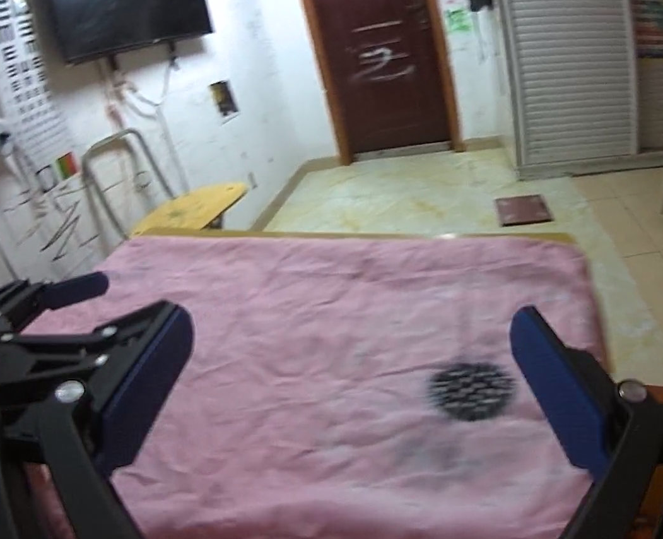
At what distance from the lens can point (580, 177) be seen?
5.963 feet

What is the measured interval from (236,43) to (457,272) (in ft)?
7.282

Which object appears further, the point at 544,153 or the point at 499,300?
the point at 544,153

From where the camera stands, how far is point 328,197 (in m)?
2.412

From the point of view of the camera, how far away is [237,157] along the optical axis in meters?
2.017

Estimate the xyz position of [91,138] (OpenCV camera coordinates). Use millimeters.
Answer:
(-837, -411, 1096)

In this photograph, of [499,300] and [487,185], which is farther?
[487,185]

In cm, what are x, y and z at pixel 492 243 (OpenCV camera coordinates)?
(13.8, -1.9, 31.4)

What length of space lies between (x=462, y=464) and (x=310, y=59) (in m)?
2.744

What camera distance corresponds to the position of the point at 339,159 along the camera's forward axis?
9.293ft

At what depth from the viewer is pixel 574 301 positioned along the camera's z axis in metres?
0.245

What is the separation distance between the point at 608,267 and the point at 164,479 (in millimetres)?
1559

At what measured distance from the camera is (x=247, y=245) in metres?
0.436

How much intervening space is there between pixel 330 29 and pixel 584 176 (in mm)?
1921

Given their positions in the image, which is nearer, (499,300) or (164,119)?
(499,300)

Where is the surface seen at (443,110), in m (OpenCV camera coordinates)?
(0.784, -1.090, 2.464)

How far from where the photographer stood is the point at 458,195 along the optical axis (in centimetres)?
202.8

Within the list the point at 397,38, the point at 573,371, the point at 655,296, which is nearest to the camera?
the point at 573,371

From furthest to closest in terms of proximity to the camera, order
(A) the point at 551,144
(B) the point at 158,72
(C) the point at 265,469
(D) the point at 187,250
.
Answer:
1. (A) the point at 551,144
2. (B) the point at 158,72
3. (D) the point at 187,250
4. (C) the point at 265,469

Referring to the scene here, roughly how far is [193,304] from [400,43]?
8.266ft

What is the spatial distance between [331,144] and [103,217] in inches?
77.27

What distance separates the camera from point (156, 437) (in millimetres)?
239

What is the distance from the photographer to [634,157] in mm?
1673
